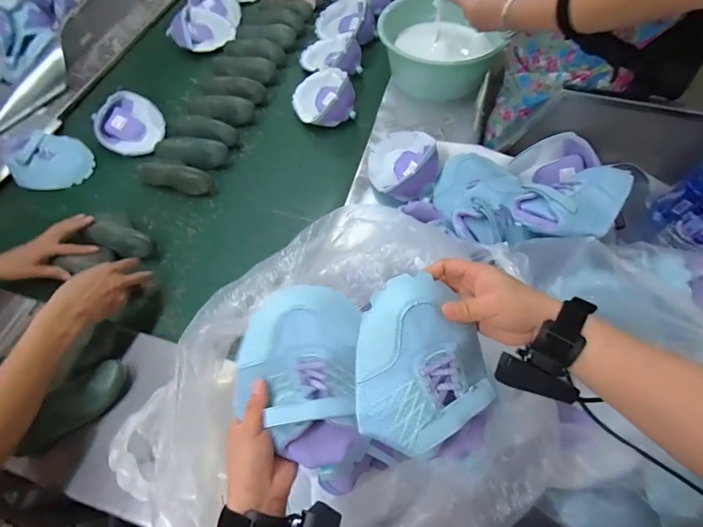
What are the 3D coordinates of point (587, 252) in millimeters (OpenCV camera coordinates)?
(317, -15, 494)

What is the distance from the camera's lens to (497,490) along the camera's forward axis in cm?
39.0

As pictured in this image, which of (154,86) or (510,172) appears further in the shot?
(154,86)

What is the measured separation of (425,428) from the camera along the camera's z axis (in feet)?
1.069

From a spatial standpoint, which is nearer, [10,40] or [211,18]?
[10,40]

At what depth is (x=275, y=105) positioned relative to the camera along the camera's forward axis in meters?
0.960

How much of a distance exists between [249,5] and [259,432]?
1316 millimetres

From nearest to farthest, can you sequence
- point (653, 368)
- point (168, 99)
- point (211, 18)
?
point (653, 368)
point (168, 99)
point (211, 18)

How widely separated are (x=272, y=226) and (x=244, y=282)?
12.23 inches

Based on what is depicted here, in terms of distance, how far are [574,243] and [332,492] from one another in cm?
47.8

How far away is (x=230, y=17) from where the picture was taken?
113.1cm

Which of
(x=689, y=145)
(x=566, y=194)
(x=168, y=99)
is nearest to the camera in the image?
(x=566, y=194)

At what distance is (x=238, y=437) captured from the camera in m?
0.353

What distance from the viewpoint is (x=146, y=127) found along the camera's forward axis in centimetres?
92.1

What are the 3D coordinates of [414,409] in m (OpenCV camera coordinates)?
(0.057, 0.131, 0.329)

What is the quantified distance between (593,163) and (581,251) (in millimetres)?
266

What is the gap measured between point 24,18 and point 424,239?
3.876 ft

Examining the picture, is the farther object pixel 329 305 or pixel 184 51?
pixel 184 51

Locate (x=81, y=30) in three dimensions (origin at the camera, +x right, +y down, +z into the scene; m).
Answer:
(-0.745, -0.643, 1.013)

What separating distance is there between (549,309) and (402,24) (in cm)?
89.9

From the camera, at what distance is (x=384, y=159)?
0.810 meters

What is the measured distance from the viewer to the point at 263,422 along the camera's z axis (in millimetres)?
348

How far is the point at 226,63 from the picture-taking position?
3.223ft
